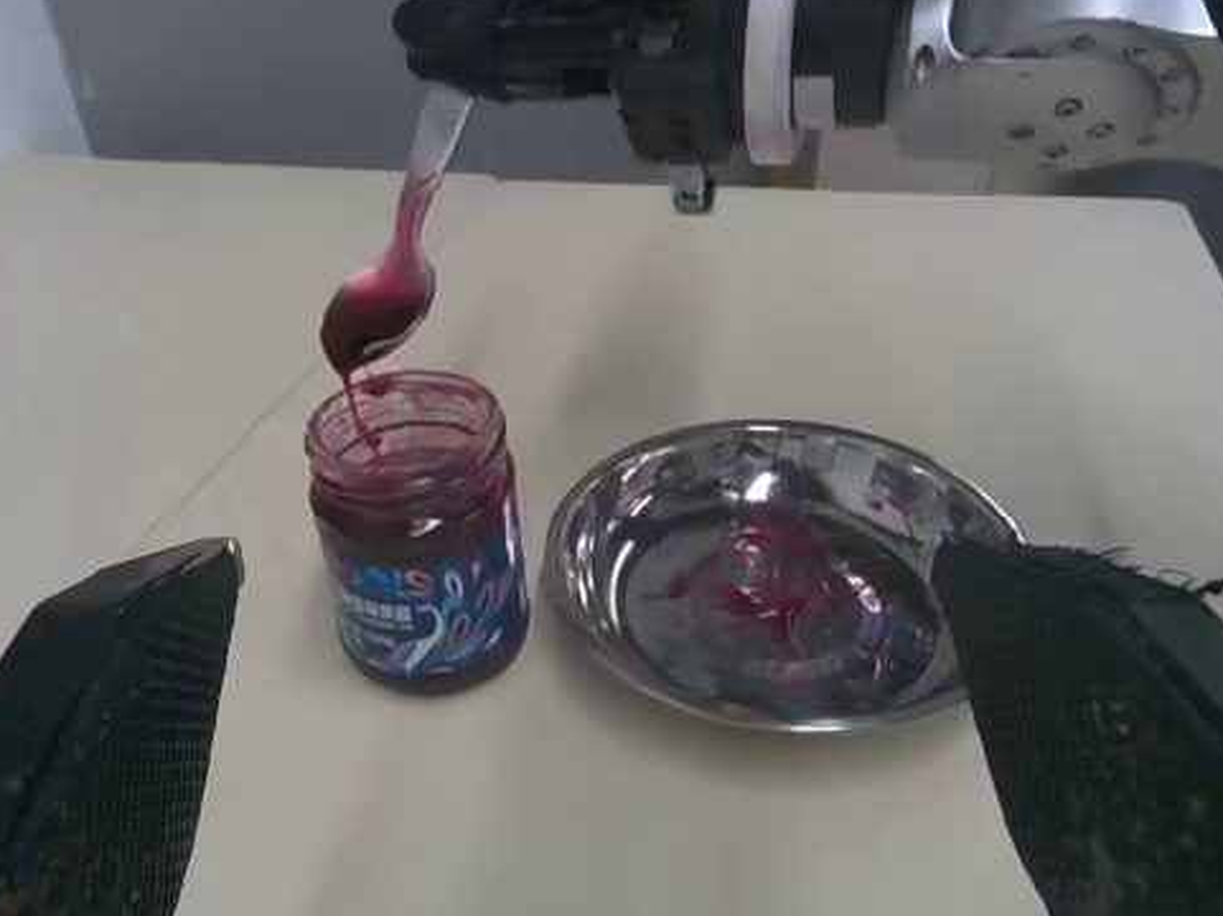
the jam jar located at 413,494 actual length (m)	0.090
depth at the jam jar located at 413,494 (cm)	24.9
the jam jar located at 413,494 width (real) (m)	0.052
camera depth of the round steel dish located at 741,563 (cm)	31.6
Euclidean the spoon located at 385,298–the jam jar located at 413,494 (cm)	5.8
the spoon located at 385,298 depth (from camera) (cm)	27.2
